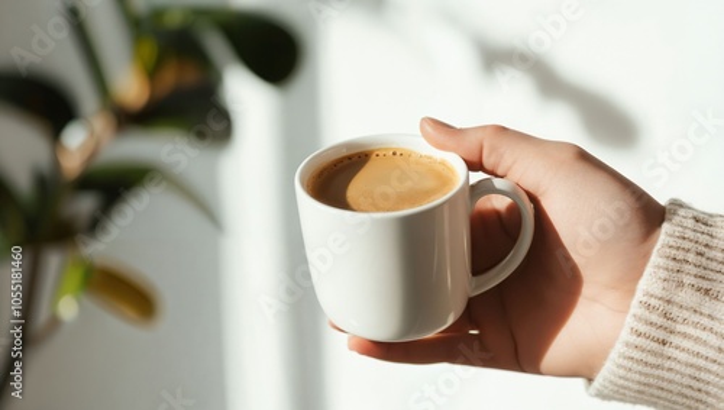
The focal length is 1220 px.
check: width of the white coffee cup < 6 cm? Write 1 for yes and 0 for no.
0
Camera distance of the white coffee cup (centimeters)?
Approx. 56.2 cm.
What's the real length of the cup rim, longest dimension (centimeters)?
Approx. 8.5 cm.
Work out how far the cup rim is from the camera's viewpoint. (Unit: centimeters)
Approx. 61.7 cm.
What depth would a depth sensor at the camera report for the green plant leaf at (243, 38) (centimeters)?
Approx. 77.3 cm.
